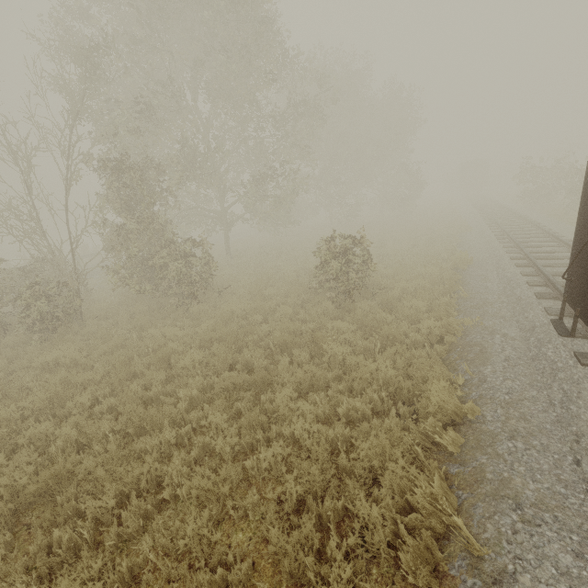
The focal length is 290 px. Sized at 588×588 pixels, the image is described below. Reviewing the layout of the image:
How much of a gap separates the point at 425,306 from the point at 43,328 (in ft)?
41.2

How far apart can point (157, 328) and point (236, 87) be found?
1197 cm

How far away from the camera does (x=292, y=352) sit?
23.1ft

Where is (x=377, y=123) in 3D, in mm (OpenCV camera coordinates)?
(7711, -15806, 27266)

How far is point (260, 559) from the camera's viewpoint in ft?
11.0

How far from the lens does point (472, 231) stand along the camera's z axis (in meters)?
18.0

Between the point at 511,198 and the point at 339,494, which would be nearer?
the point at 339,494

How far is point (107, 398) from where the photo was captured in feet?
21.6

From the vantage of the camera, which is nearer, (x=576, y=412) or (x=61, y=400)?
(x=576, y=412)

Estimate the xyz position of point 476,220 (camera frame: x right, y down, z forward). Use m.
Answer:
(13.04, -5.22, 21.02)

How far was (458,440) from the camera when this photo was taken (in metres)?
4.07

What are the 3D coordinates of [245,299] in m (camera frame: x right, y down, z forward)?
(-1.89, 0.20, 11.49)

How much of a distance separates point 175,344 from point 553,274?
11138mm

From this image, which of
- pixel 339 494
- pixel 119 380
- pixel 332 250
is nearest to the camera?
pixel 339 494

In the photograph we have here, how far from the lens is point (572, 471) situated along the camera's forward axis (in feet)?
10.9

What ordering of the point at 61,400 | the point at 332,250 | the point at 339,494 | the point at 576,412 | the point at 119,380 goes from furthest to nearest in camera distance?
the point at 332,250
the point at 119,380
the point at 61,400
the point at 576,412
the point at 339,494

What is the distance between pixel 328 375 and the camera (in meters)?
6.11

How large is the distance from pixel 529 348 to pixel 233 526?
19.5ft

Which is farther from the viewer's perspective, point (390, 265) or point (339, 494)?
point (390, 265)

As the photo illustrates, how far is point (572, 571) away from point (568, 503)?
699 mm

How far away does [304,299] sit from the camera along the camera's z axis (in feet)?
35.2

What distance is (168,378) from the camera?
279 inches

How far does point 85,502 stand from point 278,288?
9.25 m
